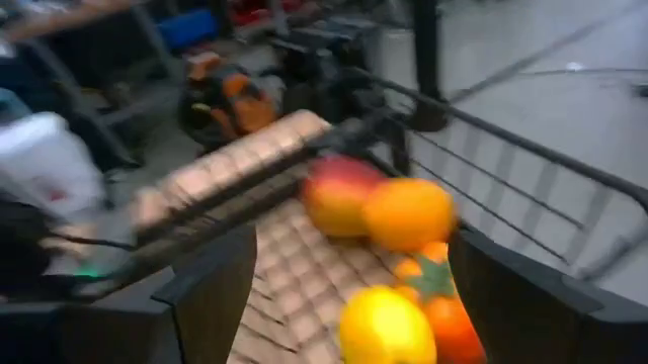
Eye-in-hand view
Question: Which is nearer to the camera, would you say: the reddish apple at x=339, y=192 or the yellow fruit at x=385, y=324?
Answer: The yellow fruit

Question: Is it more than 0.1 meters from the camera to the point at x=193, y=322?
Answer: No

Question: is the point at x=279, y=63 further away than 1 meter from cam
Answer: Yes

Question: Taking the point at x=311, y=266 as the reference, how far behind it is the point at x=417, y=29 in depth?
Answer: 1.227 meters

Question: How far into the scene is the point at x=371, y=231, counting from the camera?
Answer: 0.256 meters

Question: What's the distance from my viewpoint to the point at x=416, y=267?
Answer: 0.228 meters

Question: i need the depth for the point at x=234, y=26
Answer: 2.865 meters

